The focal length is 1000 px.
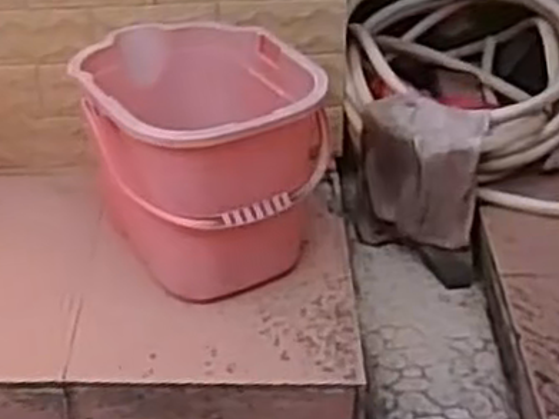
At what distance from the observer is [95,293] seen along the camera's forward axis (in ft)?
4.514

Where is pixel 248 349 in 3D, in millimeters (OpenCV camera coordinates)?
(-41, 177, 1293)

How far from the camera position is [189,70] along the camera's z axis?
5.062 ft

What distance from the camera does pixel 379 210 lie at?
1.570m

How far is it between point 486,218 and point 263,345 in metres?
0.410

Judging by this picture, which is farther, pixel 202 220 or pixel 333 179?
pixel 333 179

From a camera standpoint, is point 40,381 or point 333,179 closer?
point 40,381

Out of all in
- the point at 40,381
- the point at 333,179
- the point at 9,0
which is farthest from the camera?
the point at 333,179

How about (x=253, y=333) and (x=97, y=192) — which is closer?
(x=253, y=333)

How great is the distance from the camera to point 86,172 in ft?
5.268

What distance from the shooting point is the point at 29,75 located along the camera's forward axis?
1536mm

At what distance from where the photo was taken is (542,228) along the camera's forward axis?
1475mm

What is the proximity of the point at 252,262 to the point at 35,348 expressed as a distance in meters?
0.308

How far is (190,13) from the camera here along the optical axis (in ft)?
4.937

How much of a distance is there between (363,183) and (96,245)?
43.5cm

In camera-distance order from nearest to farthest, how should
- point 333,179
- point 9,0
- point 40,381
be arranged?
1. point 40,381
2. point 9,0
3. point 333,179

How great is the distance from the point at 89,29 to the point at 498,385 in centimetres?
77.0

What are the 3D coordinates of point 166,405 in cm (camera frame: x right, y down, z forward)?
(-14.2, 24.5, 127.0)

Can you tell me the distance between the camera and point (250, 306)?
4.481 feet

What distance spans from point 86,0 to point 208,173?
1.292 ft

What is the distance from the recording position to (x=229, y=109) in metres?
1.580

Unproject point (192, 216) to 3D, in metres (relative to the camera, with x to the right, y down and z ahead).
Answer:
(-0.112, 0.009, 1.282)

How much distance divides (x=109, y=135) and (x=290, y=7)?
0.394 m
